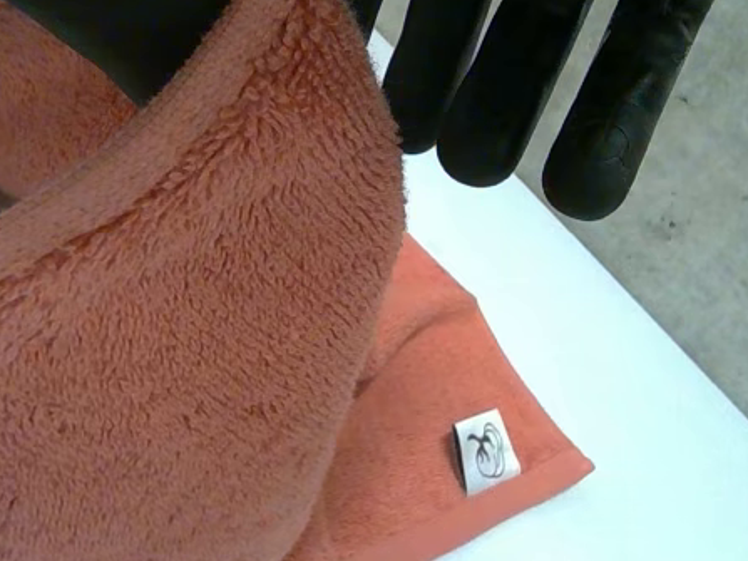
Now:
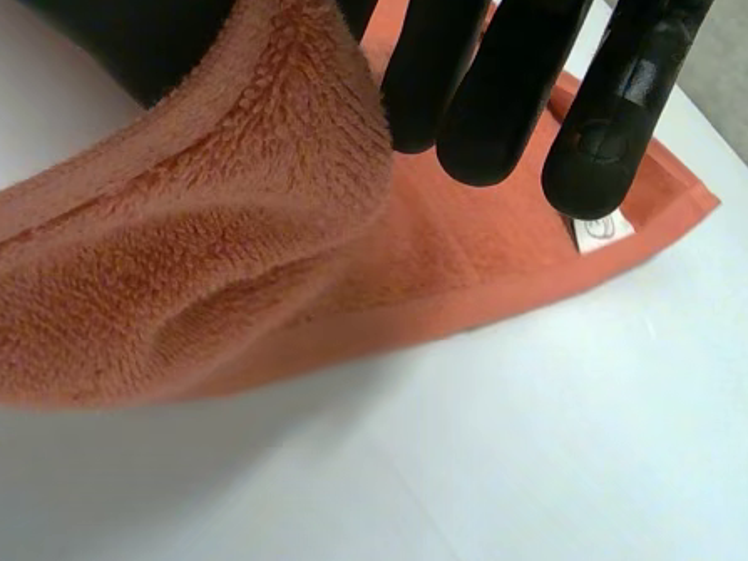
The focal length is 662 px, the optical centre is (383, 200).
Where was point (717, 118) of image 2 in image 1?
[709, 366]
